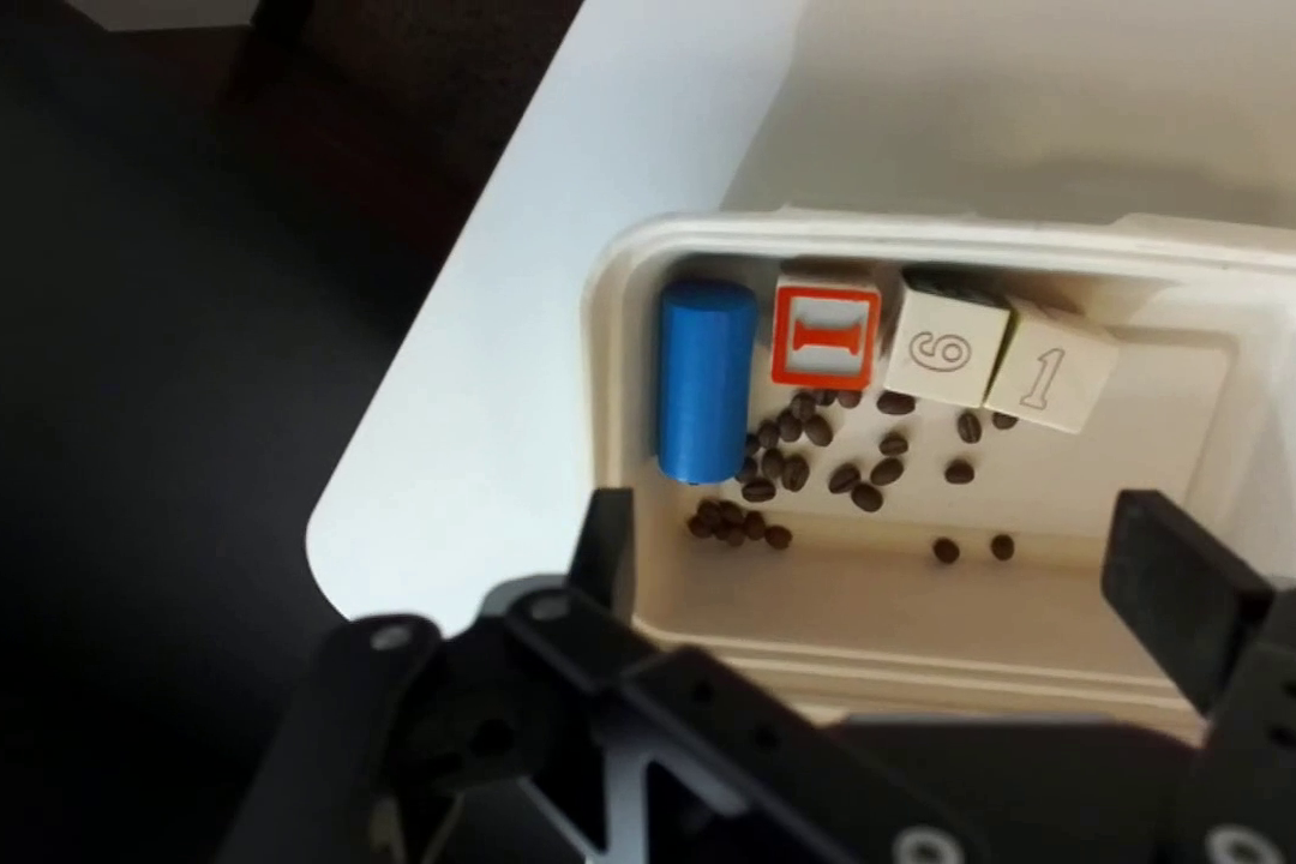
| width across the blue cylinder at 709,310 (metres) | 0.029 |
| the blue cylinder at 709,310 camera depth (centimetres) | 25.9 |
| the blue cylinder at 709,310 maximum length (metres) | 0.064 |
